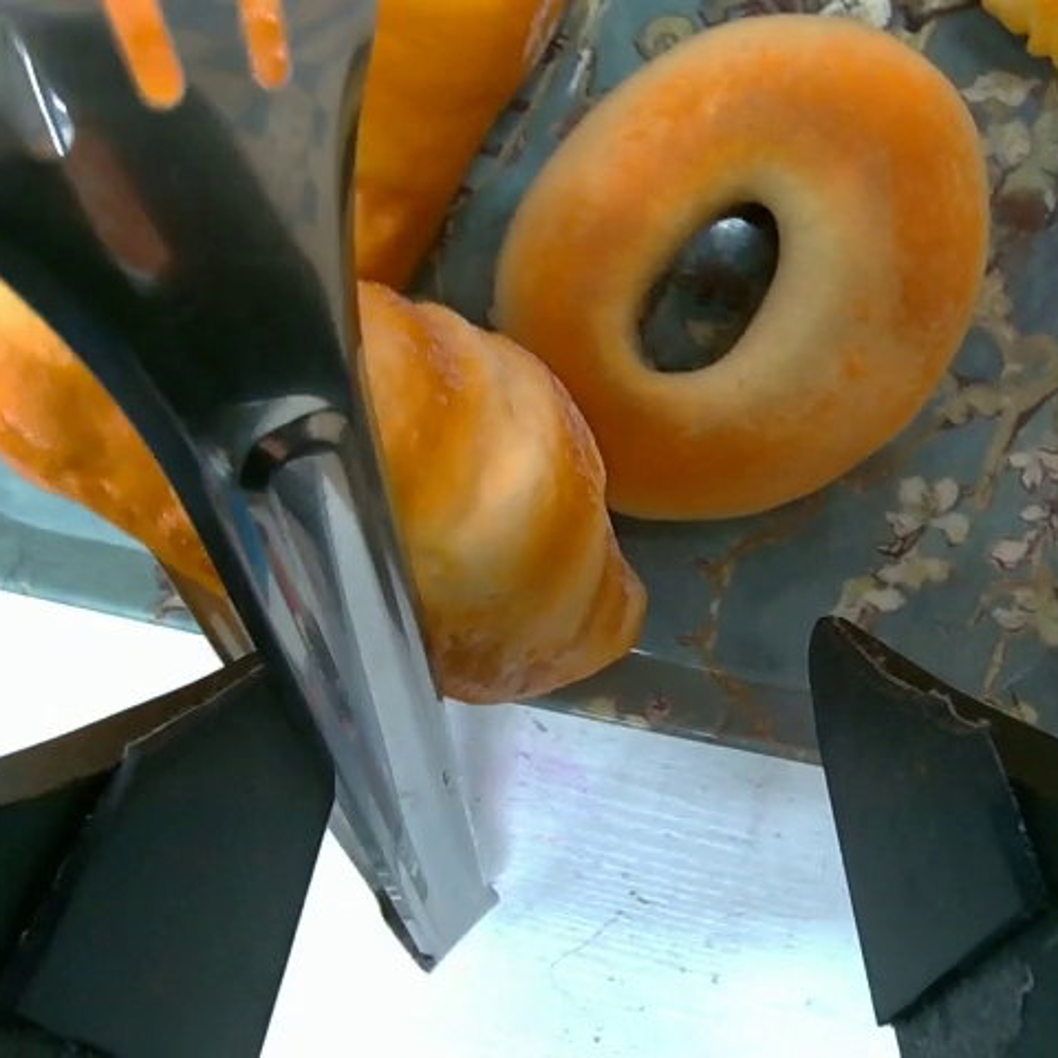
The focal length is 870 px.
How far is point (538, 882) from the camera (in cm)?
23.7
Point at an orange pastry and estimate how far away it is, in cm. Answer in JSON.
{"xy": [530, 594], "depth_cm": 13.1}
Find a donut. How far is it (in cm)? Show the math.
Position in the image: (810, 120)
Edge pixels: (640, 70), (878, 449)
Apparent span = √((878 - 640)² + (449 - 70)²) = 448 px
Physical span ≈ 8.1 cm
Depth = focal length × physical span / apparent span = 870 × 8.1 / 448 = 15.7 cm
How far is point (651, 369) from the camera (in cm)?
15.8
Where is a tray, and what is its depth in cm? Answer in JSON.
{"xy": [1006, 545], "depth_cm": 19.8}
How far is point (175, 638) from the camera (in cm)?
22.6
